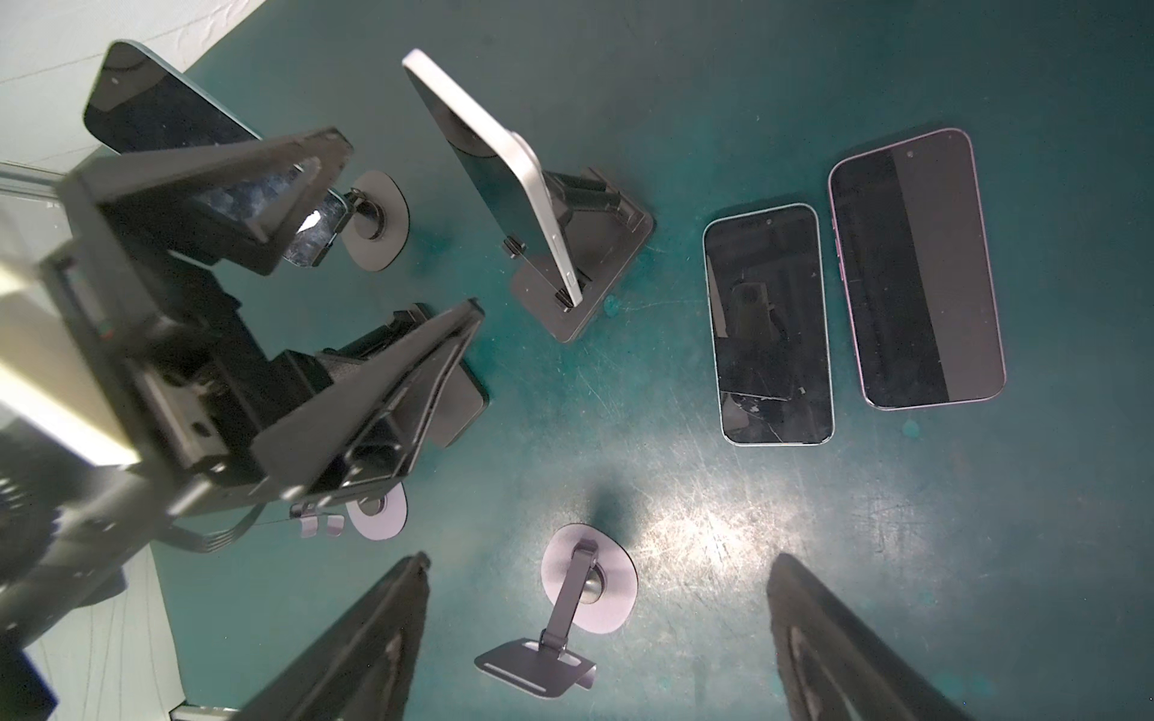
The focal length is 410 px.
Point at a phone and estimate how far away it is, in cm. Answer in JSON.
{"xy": [903, 191], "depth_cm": 23.8}
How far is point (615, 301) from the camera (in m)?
0.311
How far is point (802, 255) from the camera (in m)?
0.261
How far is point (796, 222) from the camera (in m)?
0.261
